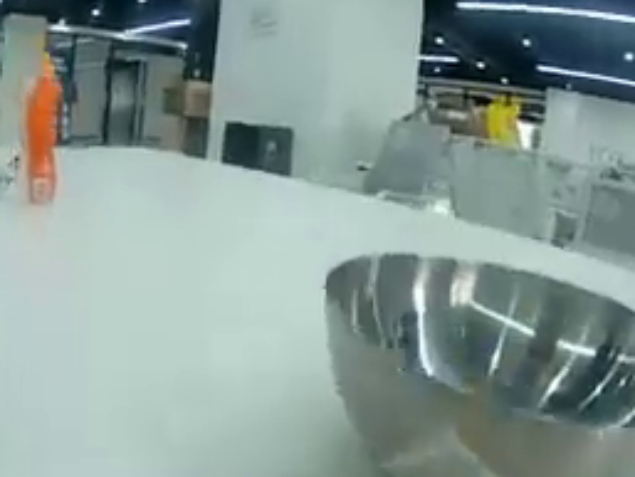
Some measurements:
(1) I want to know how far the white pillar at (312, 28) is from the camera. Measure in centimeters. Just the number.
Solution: 308.5
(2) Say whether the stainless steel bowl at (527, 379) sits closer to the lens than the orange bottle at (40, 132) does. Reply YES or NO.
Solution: YES
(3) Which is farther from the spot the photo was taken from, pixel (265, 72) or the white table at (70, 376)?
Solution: pixel (265, 72)
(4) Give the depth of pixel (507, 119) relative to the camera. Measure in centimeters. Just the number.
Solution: 255.1
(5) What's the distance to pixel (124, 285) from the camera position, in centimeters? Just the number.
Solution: 45.1
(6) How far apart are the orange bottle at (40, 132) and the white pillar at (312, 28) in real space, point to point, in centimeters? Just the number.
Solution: 268.9
